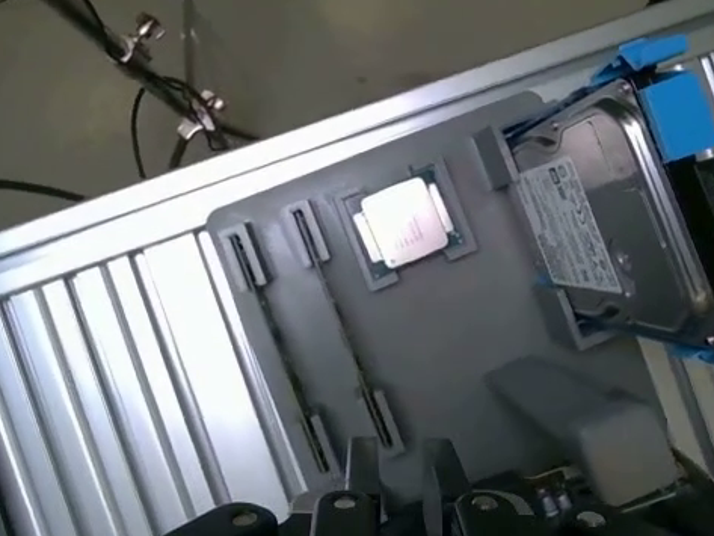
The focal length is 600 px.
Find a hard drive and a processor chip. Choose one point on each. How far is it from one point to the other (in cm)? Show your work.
Hard drive: at (609, 227), depth: about 23.7 cm
Processor chip: at (403, 222), depth: about 32.8 cm
Offset across the image: about 7.5 cm
Depth offset = 32.8 - 23.7 = 9.1 cm
Distance = sqrt(offset across the image^2 + depth offset^2) = sqrt(7.5^2 + 9.1^2) = 11.8 cm
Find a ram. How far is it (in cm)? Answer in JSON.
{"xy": [346, 329], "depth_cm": 33.7}
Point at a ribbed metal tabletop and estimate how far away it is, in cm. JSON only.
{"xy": [97, 408], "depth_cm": 33.8}
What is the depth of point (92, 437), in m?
0.337
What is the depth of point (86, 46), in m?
1.195
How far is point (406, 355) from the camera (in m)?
0.339
